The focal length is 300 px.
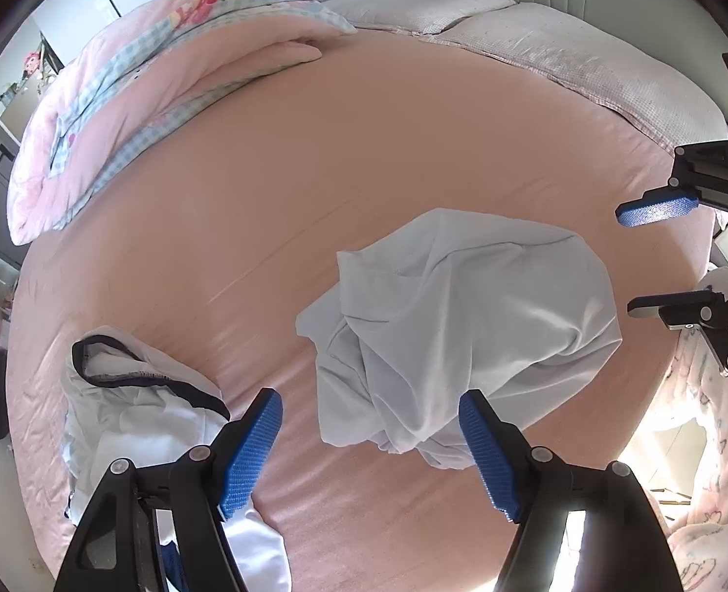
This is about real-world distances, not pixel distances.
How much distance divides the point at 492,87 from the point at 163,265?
0.554 metres

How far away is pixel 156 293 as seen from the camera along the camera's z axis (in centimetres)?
31.8

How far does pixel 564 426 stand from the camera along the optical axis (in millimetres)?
180

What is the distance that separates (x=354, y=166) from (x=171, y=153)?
16.95 inches

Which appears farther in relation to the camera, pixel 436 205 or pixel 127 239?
pixel 127 239

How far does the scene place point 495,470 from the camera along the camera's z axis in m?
0.071

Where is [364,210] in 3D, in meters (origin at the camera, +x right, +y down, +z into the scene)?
(0.000, -0.087, 0.297)

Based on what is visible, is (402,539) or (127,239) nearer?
(402,539)

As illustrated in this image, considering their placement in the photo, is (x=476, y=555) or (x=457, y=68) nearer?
(x=476, y=555)

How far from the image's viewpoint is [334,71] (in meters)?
0.455

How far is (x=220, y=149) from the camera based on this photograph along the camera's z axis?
413mm

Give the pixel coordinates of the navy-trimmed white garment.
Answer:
(144,409)

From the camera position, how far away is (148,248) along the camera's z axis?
35.8cm

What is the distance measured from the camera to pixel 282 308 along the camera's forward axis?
27.0 cm

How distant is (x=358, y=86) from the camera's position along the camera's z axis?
411mm

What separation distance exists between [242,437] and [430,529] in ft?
0.585

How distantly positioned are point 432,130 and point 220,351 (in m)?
0.352

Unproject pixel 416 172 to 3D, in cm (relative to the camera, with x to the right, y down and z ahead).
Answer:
(5.6, -13.6, 30.5)
